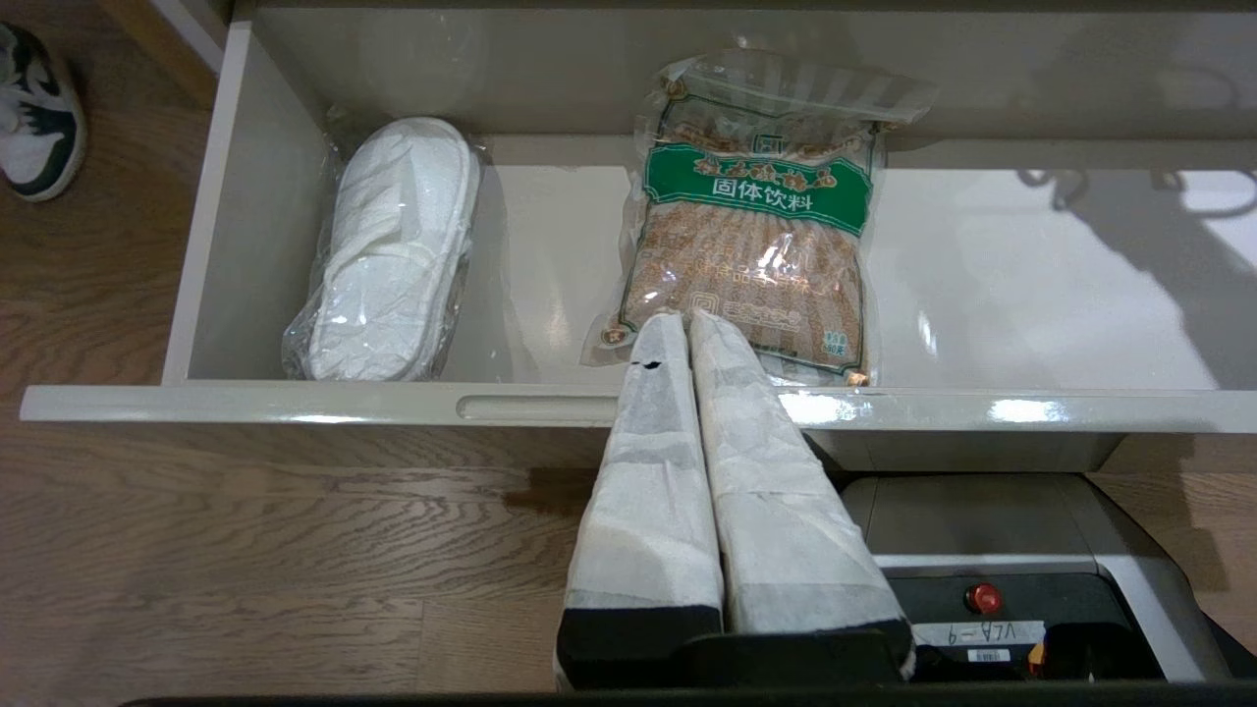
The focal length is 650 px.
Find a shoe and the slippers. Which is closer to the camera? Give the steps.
Shoe: at (34, 119), depth ~ 100.6 cm
Slippers: at (397, 249), depth ~ 48.0 cm
Compare the depths: 48.0 < 100.6
Answer: slippers
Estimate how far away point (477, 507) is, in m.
0.888
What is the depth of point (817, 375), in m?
0.512
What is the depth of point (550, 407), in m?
0.320
